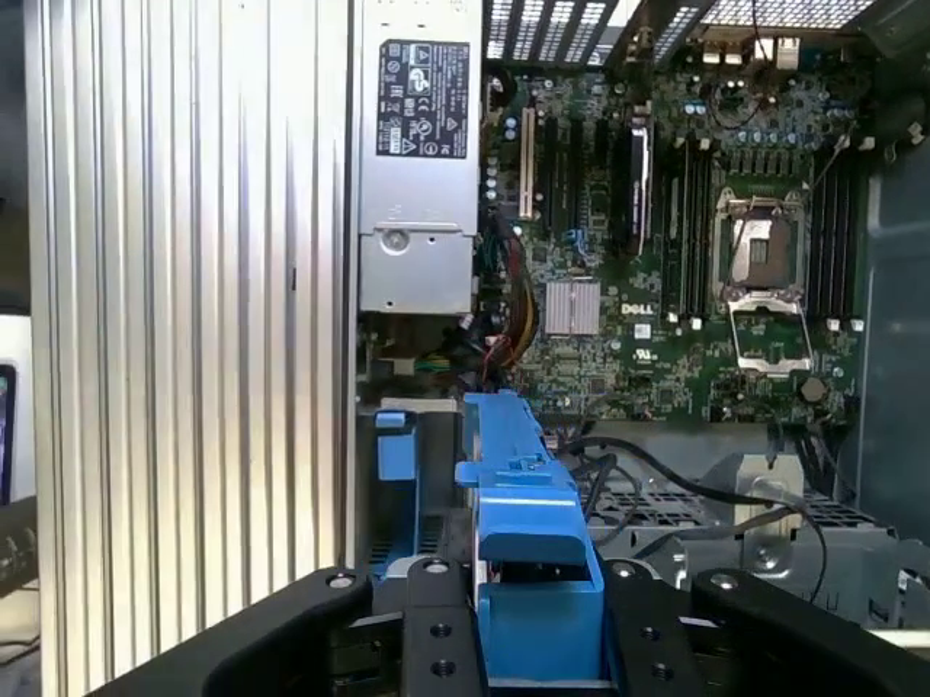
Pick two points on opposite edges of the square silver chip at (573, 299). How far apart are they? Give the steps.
True span ≈ 4.4 cm
Edges: (573, 280), (573, 334)
Span in the image = 334 - 280 = 54 px
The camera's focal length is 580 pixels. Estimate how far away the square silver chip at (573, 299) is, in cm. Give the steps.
Depth = focal length · true span / span in the image = 580 · 4.4 / 54 = 47.3 cm
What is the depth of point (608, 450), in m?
0.50
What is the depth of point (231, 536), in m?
0.49
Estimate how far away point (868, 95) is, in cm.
47.8
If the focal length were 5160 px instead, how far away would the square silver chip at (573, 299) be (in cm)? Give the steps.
Depth = focal length · true span / span in the image = 5160 · 4.4 / 54 = 420.4 cm
